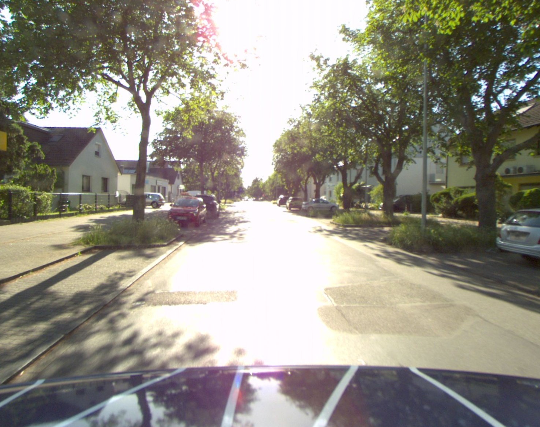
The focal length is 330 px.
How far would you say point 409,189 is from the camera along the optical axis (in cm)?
3860

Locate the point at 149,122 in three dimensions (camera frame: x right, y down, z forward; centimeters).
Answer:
(-414, -309, 1096)

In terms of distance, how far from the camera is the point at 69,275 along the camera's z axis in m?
6.55

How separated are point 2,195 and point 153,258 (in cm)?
837

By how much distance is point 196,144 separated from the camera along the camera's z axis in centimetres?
2617

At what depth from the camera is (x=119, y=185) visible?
3345cm

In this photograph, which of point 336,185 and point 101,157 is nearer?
point 101,157

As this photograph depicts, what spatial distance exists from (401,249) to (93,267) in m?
9.07

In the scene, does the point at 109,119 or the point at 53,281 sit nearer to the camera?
the point at 53,281

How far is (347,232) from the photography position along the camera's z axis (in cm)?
1611

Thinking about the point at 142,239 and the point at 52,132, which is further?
the point at 52,132

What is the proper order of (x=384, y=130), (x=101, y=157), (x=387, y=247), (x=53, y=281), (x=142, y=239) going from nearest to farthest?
1. (x=53, y=281)
2. (x=142, y=239)
3. (x=387, y=247)
4. (x=384, y=130)
5. (x=101, y=157)

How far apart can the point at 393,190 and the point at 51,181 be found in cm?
1873

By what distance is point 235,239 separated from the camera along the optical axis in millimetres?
12668

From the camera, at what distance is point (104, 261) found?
8.00 m

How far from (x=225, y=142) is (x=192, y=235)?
53.6ft

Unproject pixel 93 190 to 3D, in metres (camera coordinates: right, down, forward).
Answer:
(-13.69, -1.78, 24.64)

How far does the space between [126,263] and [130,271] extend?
818 millimetres

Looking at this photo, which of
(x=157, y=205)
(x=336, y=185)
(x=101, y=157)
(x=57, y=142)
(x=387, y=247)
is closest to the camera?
(x=387, y=247)

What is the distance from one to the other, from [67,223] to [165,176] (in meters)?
42.7

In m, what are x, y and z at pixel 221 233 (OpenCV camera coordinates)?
(-2.17, 0.86, 14.67)

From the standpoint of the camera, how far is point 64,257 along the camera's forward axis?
7.68 meters

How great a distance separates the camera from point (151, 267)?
7.77 metres
